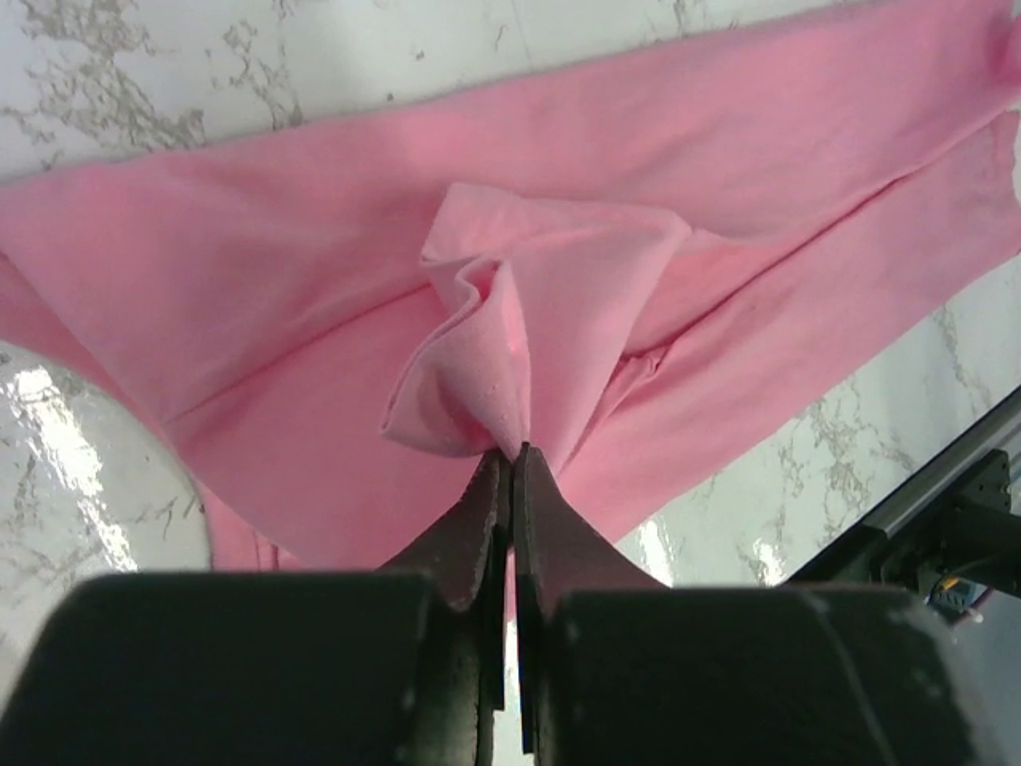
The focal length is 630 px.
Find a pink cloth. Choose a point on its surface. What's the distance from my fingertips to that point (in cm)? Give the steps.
Where the fingertips would meet: at (512, 464), depth ≈ 14.9 cm
Pink cloth: at (667, 238), depth ≈ 31.1 cm
Ahead = object depth - fingertip depth = 31.1 - 14.9 = 16.2 cm
Right of the fingertips ≈ 7.5 cm
Down from the fingertips ≈ -9.2 cm
Distance = √(ahead² + right² + down²) = √(16.2² + 7.5² + (-9.2)²) = 20.1 cm
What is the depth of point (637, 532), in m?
0.358
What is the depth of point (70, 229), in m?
0.203
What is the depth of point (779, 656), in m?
0.031
